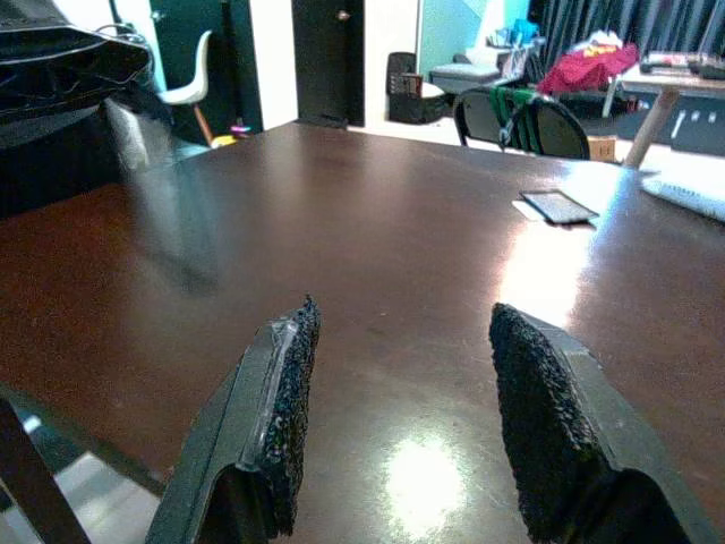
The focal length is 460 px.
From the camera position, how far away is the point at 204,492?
2.54 inches

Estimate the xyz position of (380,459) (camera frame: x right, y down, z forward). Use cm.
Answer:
(1.0, 11.2, 26.2)

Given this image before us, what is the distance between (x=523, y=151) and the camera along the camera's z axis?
3.453ft

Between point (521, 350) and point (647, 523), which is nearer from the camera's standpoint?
point (647, 523)

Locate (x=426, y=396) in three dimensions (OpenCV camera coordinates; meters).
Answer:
(0.043, 0.088, 0.306)

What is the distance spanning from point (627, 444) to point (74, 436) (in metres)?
0.323

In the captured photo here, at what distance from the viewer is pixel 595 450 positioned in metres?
0.068

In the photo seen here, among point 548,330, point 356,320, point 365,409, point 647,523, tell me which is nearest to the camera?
point 647,523

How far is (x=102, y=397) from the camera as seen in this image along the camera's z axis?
12.05 inches

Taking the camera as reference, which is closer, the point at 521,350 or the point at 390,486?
the point at 521,350

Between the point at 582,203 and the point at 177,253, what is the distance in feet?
1.694

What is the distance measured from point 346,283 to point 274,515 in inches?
14.43

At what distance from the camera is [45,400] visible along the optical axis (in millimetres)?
306

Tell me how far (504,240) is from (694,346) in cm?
21.4

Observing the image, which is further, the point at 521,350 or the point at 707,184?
the point at 707,184

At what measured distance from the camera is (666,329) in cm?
37.4

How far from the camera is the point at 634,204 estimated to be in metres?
0.613

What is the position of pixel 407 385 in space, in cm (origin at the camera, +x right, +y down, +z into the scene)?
(3.1, 8.3, 31.5)

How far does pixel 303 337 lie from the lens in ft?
0.318

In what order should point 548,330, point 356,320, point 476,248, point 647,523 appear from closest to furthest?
1. point 647,523
2. point 548,330
3. point 356,320
4. point 476,248

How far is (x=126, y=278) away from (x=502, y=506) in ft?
1.252

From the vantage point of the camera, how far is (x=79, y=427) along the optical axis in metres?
0.286
